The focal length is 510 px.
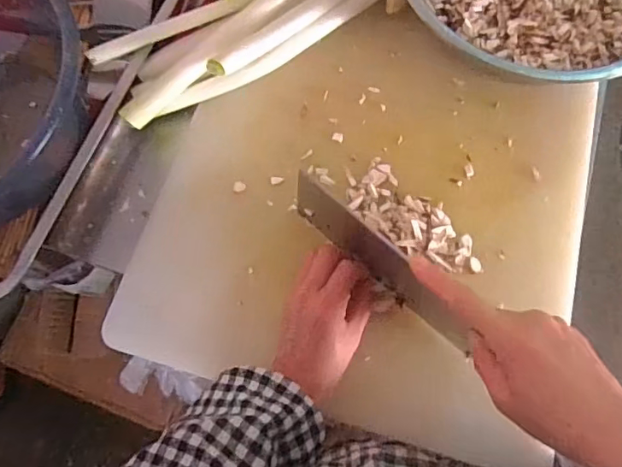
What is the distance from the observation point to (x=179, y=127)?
1.801ft

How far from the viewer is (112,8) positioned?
1.855 ft

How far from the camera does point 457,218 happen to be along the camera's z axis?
512mm

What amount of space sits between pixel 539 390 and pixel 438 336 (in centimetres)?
15.5

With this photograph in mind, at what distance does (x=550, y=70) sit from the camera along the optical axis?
477mm

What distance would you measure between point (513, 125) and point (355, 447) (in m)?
0.360

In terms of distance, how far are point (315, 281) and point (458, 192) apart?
0.608 ft

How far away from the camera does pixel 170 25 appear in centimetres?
54.0

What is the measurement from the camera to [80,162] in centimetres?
51.1

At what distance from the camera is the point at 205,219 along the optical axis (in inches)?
20.58

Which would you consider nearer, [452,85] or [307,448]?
[307,448]

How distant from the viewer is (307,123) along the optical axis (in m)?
0.540

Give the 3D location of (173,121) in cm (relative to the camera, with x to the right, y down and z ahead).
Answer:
(-14.8, -12.3, 55.1)

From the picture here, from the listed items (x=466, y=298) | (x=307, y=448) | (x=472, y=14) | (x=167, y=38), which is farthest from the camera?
(x=167, y=38)

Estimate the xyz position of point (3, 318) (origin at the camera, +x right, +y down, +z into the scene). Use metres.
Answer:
(-0.621, 0.166, 1.091)

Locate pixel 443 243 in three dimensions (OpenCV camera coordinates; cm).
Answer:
(12.8, 0.8, 49.2)

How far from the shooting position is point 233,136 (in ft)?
1.779

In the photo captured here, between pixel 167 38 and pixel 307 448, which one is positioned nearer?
pixel 307 448

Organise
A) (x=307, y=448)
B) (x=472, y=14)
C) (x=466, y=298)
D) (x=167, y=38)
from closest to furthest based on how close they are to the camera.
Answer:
(x=466, y=298) < (x=307, y=448) < (x=472, y=14) < (x=167, y=38)

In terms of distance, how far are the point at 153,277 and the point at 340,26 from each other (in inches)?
13.46

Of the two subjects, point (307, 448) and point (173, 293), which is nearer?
point (307, 448)

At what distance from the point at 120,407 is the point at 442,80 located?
892 mm

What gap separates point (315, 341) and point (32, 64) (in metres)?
0.455
